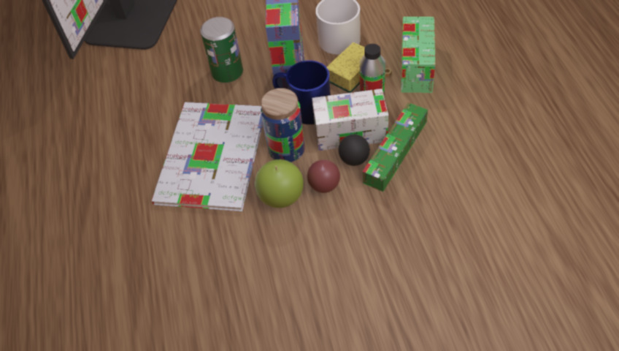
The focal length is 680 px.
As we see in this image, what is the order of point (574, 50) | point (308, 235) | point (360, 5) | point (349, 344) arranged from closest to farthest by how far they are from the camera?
point (349, 344), point (308, 235), point (574, 50), point (360, 5)

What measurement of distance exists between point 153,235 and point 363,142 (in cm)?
39.8

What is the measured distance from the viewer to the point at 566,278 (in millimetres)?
1064

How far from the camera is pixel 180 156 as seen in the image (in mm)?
1258

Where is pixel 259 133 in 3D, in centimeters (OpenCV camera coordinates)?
(-9.5, -8.0, 129.2)

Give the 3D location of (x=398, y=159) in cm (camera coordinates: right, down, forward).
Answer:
(15.6, -2.8, 119.7)

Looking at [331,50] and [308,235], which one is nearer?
[308,235]

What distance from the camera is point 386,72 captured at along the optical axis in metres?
1.355

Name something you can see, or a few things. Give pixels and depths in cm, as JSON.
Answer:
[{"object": "ball", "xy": [323, 176], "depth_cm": 115.5}, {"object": "can", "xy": [222, 49], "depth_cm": 130.7}, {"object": "bottle", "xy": [372, 69], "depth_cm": 125.5}, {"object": "sponge", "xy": [347, 68], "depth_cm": 132.7}]

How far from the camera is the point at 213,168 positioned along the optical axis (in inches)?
48.65

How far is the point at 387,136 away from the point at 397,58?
243 mm

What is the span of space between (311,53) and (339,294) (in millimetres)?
560

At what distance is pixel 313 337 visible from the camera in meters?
1.036

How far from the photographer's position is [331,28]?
1.359 metres

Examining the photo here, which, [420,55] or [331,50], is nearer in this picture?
[420,55]

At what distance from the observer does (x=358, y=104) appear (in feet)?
4.001

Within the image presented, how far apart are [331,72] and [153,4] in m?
0.486

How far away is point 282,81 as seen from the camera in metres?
1.317
